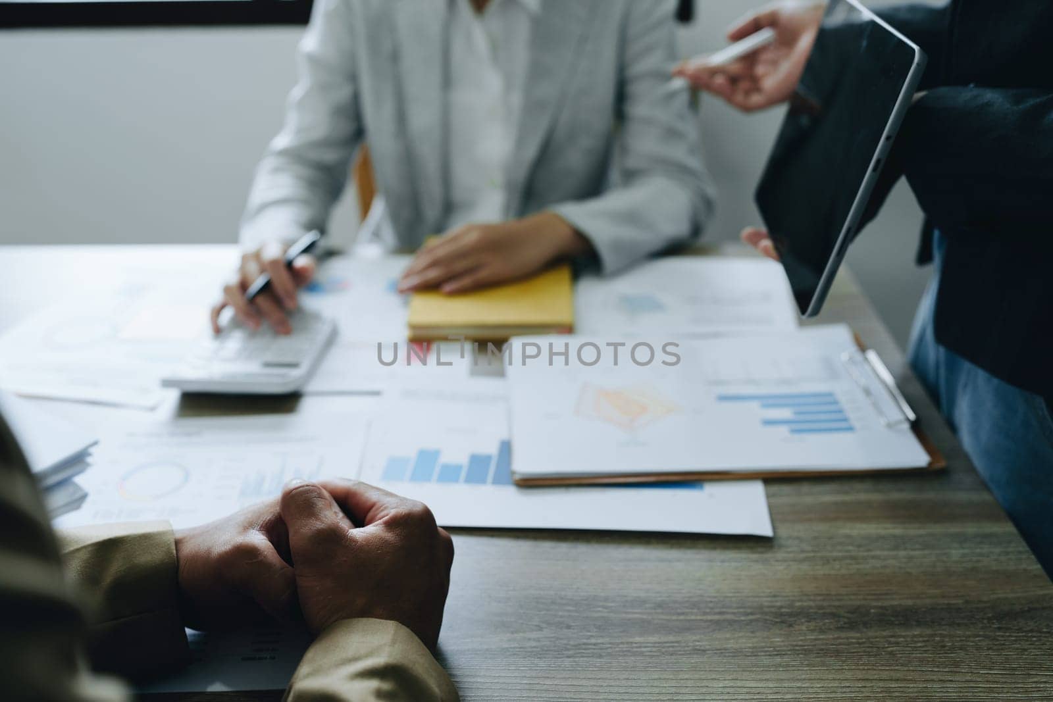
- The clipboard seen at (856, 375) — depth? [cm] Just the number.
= 73.9
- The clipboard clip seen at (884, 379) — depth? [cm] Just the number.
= 73.1
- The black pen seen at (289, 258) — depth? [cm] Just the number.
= 85.1
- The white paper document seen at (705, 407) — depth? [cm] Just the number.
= 70.6
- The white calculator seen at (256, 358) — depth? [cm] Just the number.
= 75.1
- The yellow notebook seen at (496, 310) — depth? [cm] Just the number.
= 80.7
